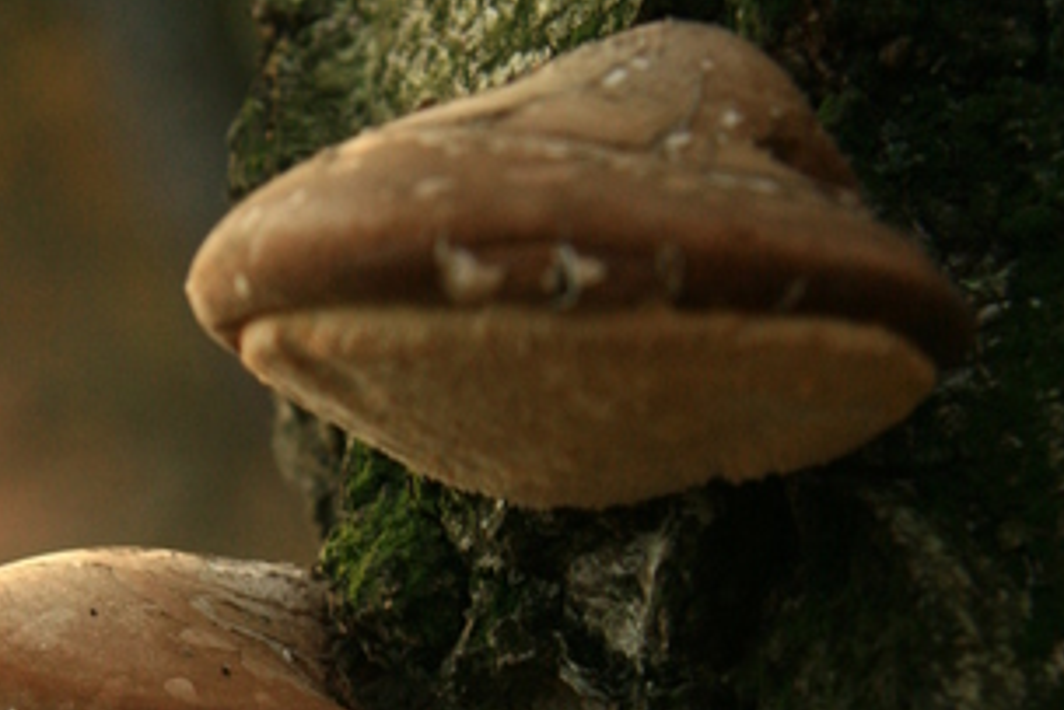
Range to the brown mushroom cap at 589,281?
43.1 cm
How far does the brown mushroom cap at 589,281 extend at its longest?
13.5 cm
